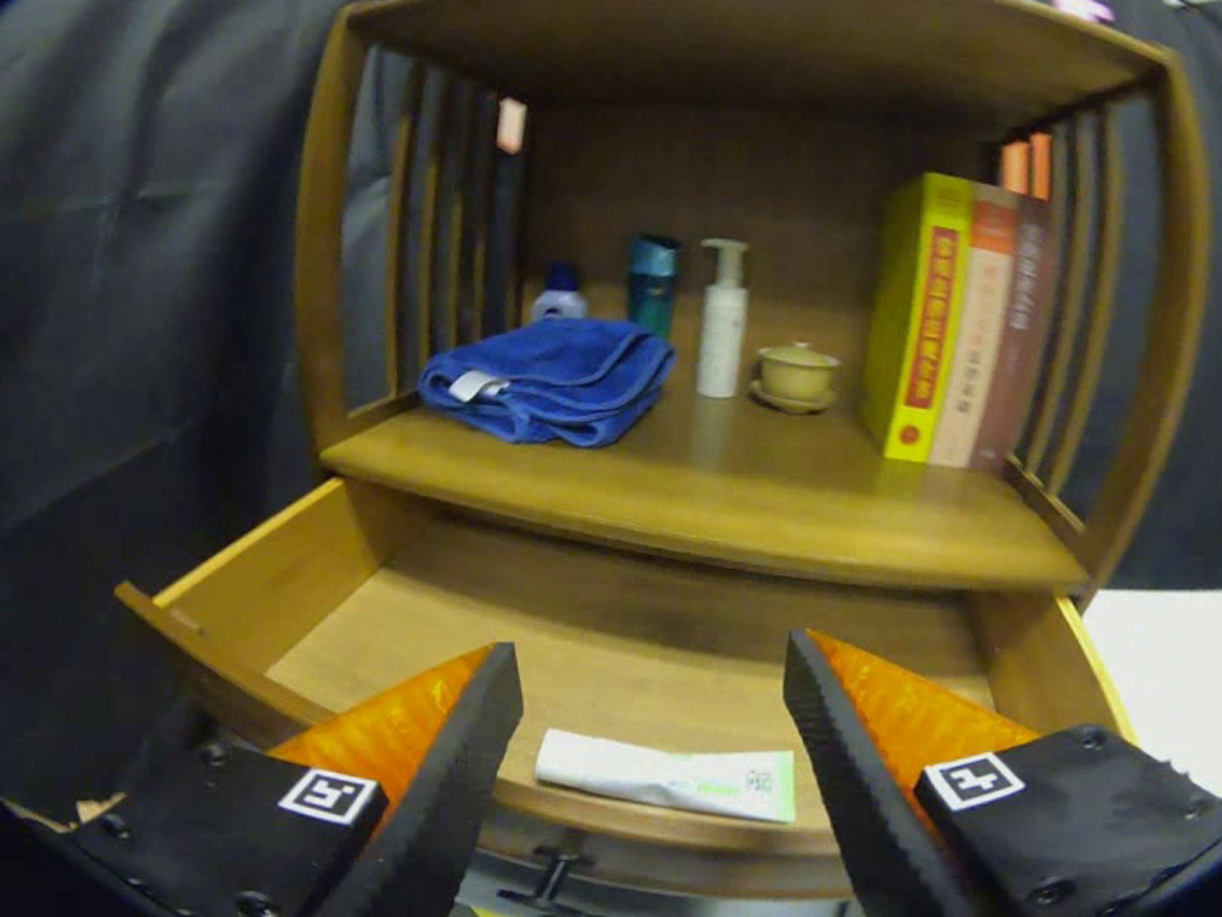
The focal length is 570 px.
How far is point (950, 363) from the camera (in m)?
0.458
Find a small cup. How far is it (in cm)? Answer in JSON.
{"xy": [793, 366], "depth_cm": 59.4}
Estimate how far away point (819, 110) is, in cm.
55.3
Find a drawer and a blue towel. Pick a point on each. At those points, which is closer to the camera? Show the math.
Drawer: pixel (377, 583), depth ~ 41.8 cm
Blue towel: pixel (560, 375), depth ~ 46.8 cm
Comparison: 41.8 < 46.8
Closer: drawer
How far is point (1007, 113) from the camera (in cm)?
41.5
